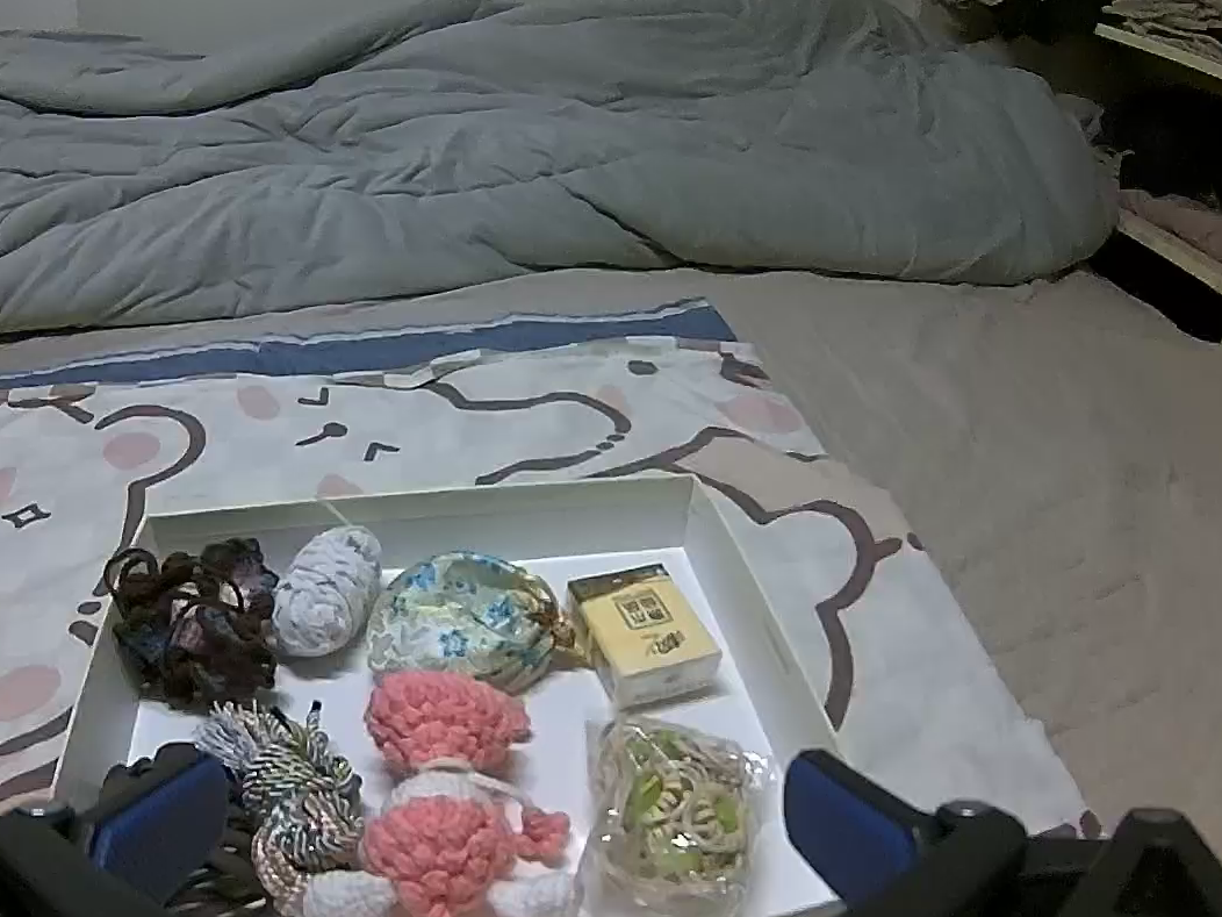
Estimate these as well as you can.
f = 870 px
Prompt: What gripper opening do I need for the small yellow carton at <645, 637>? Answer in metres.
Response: 0.056 metres

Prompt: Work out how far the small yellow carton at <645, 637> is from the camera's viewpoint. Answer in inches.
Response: 16.0 inches

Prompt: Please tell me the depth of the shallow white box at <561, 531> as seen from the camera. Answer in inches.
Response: 19.4 inches

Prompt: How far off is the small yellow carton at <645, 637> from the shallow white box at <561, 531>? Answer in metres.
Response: 0.105 metres

